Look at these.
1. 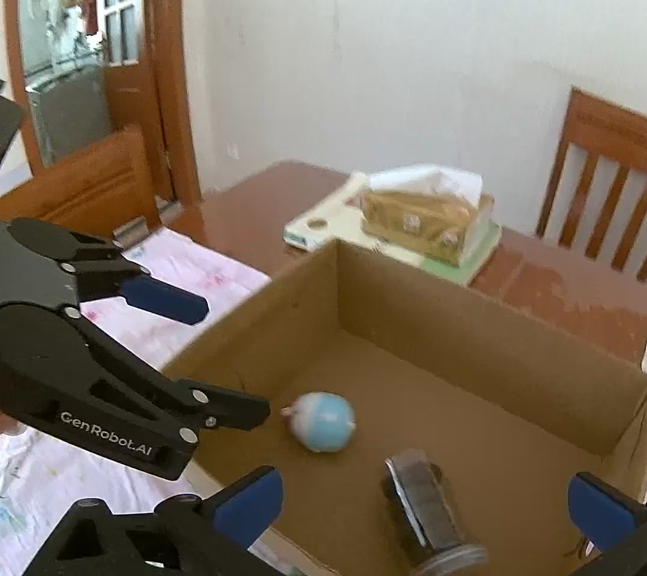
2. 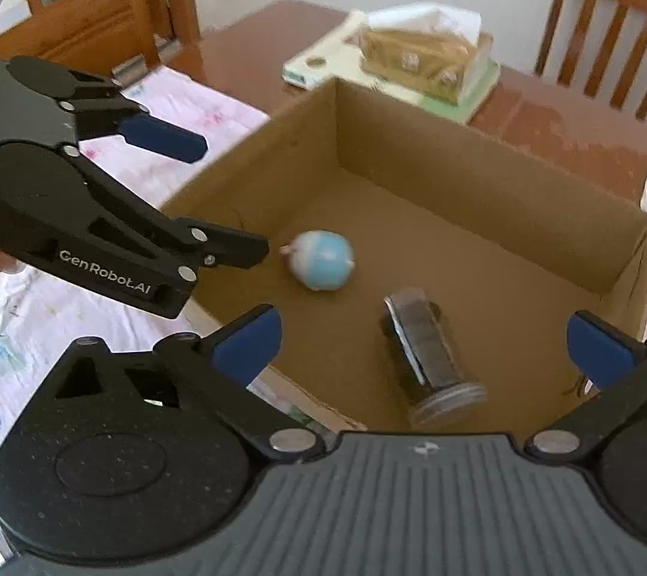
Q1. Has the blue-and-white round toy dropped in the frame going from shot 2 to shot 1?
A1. yes

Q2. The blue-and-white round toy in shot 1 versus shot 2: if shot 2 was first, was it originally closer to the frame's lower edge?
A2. no

